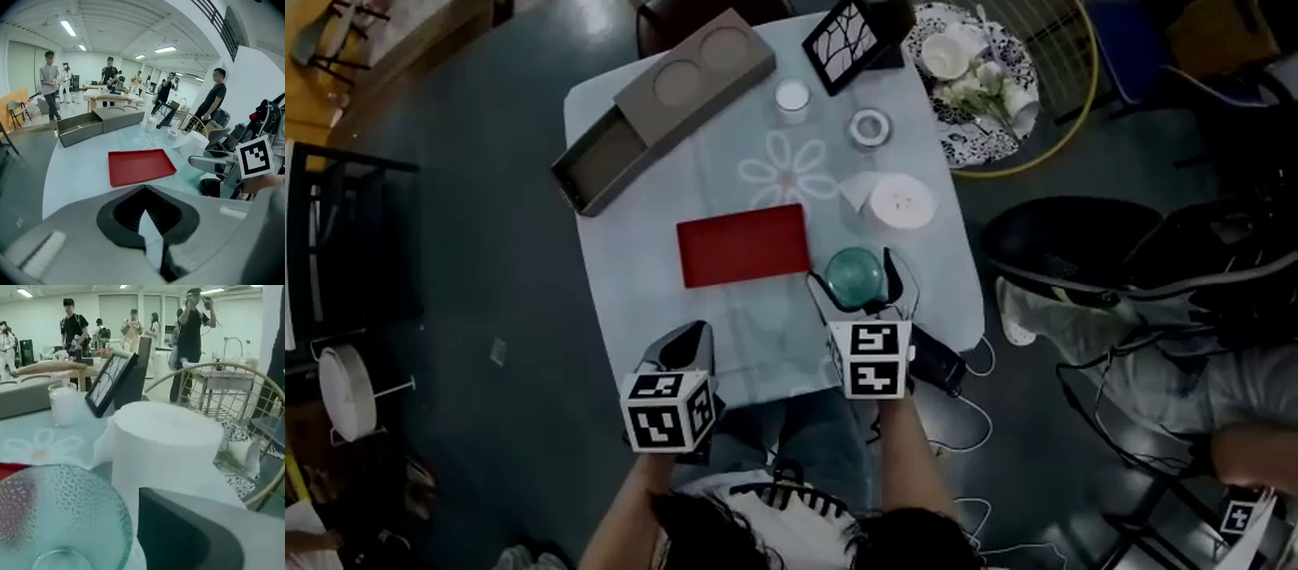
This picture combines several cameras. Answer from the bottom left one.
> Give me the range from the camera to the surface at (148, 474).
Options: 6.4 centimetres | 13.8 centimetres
13.8 centimetres
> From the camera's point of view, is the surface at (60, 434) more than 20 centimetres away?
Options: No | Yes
Yes
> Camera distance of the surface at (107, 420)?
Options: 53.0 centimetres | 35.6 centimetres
35.6 centimetres
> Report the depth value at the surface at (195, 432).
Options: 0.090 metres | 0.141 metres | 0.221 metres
0.141 metres
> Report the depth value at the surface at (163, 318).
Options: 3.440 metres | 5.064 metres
5.064 metres
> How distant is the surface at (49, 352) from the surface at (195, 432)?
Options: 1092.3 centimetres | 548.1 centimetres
548.1 centimetres
